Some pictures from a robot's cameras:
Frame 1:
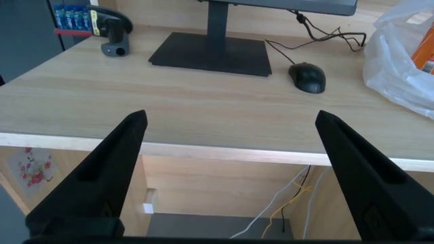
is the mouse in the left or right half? Right.
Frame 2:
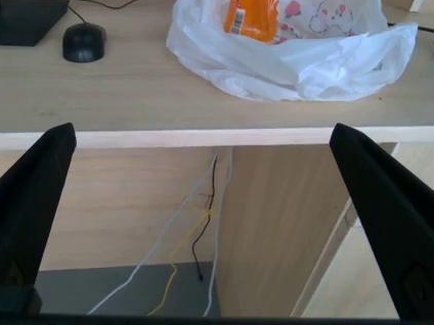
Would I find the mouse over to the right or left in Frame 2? Left.
